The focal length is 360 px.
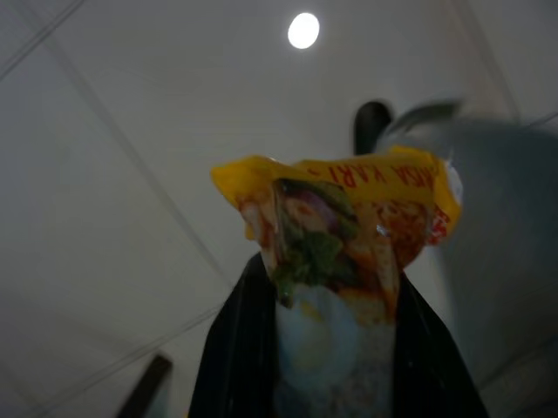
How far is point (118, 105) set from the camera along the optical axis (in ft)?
1.956

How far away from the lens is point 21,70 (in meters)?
0.576

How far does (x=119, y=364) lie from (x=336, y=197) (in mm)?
821

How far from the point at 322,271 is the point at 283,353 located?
0.056ft

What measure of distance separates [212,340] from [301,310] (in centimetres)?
2.0

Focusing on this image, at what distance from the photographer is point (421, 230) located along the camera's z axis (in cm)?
7.7

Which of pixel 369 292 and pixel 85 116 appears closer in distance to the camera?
pixel 369 292

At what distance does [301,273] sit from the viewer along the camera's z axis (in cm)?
6.6

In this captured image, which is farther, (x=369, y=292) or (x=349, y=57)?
(x=349, y=57)

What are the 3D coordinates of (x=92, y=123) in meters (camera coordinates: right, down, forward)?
(-0.323, -0.144, 0.604)

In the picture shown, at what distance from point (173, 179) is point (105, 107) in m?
0.162

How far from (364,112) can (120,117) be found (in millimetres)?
405

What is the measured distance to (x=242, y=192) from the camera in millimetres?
82

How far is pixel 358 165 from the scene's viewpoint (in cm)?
8.3

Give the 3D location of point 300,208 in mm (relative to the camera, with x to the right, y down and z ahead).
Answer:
(4, 0, 69)

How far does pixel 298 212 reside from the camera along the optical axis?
69 millimetres

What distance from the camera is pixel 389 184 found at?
0.080m

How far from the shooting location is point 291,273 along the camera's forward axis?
0.066 metres

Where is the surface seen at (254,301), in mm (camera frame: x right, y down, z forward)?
(-6, 19, 71)

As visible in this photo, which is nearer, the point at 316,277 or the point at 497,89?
the point at 316,277

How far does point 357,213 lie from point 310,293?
0.062ft
